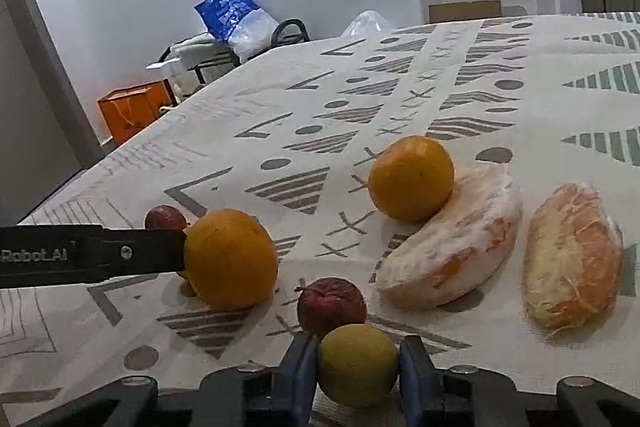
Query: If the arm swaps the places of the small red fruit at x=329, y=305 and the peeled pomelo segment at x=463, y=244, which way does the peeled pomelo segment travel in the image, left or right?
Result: left
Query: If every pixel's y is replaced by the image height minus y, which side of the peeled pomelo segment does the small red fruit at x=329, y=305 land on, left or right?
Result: left
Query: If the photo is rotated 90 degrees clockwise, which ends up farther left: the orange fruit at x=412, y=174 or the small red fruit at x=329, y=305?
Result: the small red fruit
